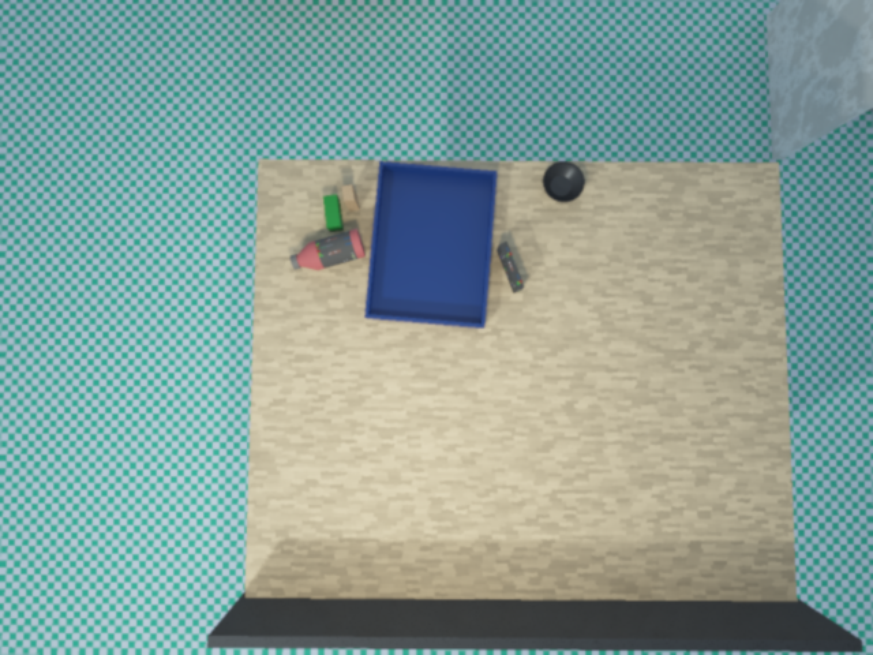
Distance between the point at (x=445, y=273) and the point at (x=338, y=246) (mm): 221 millimetres
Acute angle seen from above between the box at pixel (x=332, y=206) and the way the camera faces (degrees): 8 degrees
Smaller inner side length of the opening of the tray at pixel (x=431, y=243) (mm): 226 millimetres
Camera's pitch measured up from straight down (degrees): 4 degrees
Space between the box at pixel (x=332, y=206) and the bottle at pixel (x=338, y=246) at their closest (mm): 13 millimetres
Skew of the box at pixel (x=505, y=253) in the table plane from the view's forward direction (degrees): 21 degrees
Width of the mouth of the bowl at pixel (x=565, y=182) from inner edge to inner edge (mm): 84 millimetres
